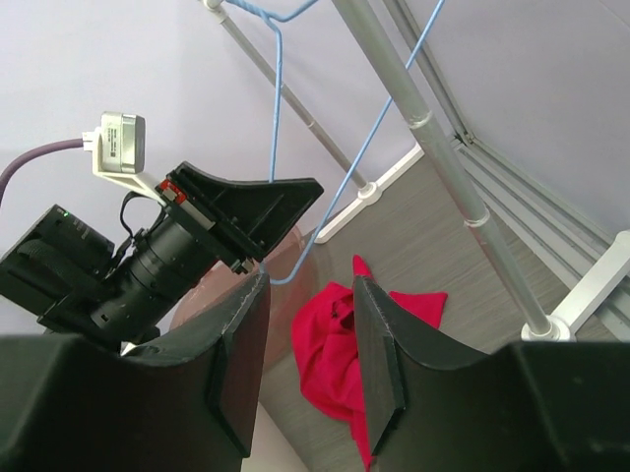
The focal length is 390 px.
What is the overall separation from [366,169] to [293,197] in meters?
0.70

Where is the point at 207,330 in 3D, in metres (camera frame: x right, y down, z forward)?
(-0.025, 0.022, 0.088)

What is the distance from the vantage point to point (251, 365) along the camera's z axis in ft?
0.36

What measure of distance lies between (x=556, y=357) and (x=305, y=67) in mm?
894

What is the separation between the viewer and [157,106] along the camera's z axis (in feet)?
2.77

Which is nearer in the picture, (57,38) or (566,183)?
(566,183)

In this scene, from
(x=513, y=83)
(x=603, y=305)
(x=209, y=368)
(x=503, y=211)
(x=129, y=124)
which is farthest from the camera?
(x=503, y=211)

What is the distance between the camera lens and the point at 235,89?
0.85 m

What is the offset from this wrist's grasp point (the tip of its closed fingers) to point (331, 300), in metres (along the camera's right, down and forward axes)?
(0.031, 0.107, 0.594)

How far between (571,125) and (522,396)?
574 mm

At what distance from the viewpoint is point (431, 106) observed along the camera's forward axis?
0.93m

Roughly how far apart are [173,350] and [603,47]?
44.3cm

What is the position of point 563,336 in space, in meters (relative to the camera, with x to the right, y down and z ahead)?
(0.305, 0.125, 0.471)

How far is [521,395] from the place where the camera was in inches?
1.37

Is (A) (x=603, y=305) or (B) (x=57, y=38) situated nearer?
(A) (x=603, y=305)

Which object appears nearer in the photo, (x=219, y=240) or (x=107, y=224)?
(x=219, y=240)

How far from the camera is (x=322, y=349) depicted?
66.4 centimetres

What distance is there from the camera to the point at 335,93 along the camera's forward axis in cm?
88.3

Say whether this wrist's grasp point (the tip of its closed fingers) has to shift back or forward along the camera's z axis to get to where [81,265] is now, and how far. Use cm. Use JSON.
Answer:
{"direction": "forward", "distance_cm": 13.0}

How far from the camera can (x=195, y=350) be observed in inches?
2.88

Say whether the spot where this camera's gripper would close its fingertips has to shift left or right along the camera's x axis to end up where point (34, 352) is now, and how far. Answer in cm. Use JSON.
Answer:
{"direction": "left", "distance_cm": 2.2}

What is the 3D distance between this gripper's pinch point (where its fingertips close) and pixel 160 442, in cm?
9.7

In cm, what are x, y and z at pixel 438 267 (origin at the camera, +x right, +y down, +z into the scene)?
(22.3, 5.9, 70.3)

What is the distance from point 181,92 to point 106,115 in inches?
24.73

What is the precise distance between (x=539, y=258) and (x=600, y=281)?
0.10 metres

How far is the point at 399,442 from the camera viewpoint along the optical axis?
7.5cm

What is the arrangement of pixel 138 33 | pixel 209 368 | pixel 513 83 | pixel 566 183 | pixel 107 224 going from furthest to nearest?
pixel 107 224 → pixel 138 33 → pixel 566 183 → pixel 513 83 → pixel 209 368
